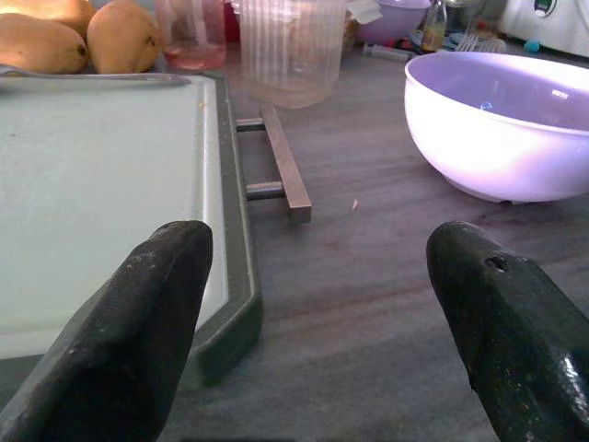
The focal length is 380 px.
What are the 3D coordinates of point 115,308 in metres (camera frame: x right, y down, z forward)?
(-0.030, 0.014, 0.061)

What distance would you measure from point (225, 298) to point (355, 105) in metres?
0.25

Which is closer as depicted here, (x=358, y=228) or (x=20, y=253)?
(x=20, y=253)

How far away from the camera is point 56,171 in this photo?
0.589ft

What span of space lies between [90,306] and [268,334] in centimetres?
8.0

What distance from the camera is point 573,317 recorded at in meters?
0.06

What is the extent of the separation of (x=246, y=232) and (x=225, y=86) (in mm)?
192

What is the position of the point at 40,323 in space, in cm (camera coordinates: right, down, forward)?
(-7.6, 3.0, 10.8)

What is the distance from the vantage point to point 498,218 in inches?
7.83

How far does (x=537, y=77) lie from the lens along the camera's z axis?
0.790ft

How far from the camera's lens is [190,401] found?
0.11 m

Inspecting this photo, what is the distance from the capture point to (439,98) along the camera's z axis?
0.17 m

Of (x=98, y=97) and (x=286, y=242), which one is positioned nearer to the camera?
(x=286, y=242)

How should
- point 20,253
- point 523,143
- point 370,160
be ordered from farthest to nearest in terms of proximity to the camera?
point 370,160 > point 523,143 > point 20,253

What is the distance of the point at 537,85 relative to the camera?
0.789 feet

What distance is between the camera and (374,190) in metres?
0.21

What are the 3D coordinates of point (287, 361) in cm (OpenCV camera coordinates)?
(-0.4, 4.8, 12.6)

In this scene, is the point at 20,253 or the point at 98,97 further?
the point at 98,97

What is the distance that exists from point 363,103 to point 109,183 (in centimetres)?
22.8

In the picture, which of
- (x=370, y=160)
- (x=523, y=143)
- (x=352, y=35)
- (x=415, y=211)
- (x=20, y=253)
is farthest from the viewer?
(x=352, y=35)

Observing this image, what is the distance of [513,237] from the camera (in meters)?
0.19

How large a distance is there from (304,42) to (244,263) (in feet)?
0.73

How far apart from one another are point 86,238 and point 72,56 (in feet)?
0.80
